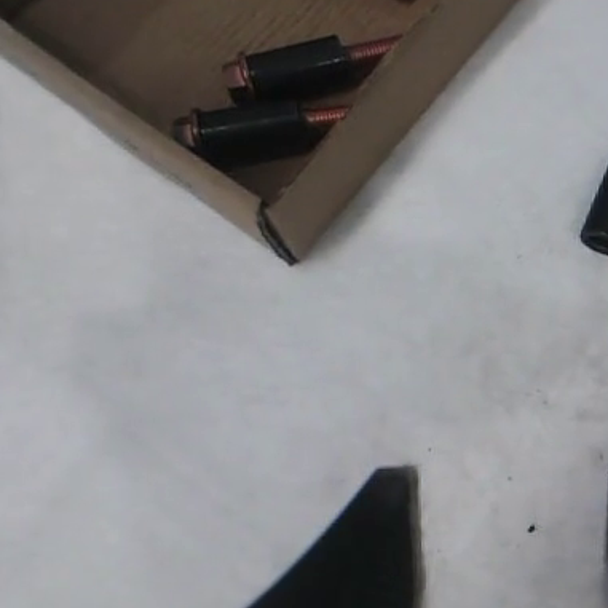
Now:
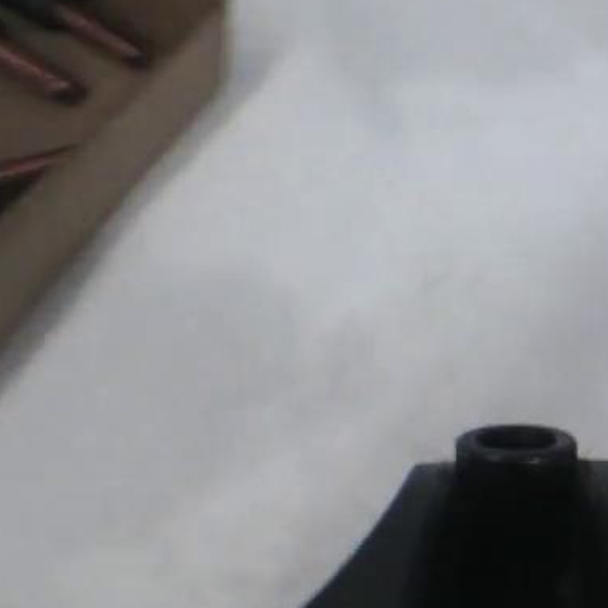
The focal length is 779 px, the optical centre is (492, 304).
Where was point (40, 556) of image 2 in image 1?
[402, 340]
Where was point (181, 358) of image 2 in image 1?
[520, 193]
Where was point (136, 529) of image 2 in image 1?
[475, 332]
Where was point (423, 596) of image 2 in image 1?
on the gripper
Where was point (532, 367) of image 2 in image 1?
out of view
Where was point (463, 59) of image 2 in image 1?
out of view
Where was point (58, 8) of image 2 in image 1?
out of view
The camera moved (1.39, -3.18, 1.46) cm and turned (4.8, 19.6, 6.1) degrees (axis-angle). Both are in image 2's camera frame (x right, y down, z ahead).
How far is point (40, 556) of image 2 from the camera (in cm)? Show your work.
Same point in image 1: (402, 340)
Lens distortion: small
With the camera's turn undone = (402, 340) rotated by (-4.8, -19.6, -6.1) degrees = (116, 440)
Disparity in y = 440 - 556 = -116 px
Pixels from centre = 440 - 304 = 136 px
Depth = (focal length * move down - pixels from centre * move ahead) / disparity = (779 * (-3.18) - 136 * 1.46) / (-116) = (-2477.22 - 198.56) / (-116) = -2675.78 / (-116) = 23.1 cm
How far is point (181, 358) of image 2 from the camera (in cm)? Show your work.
Same point in image 1: (520, 193)
Lens distortion: small
With the camera's turn undone = (520, 193) rotated by (-4.8, -19.6, -6.1) degrees = (238, 268)
Disparity in y = 268 - 358 = -90 px
Pixels from centre = 268 - 304 = -36 px
Depth = (focal length * move down - pixels from centre * move ahead) / disparity = (779 * (-3.18) - (-36) * 1.46) / (-90) = (-2477.22 - (-52.56)) / (-90) = -2424.66 / (-90) = 26.9 cm
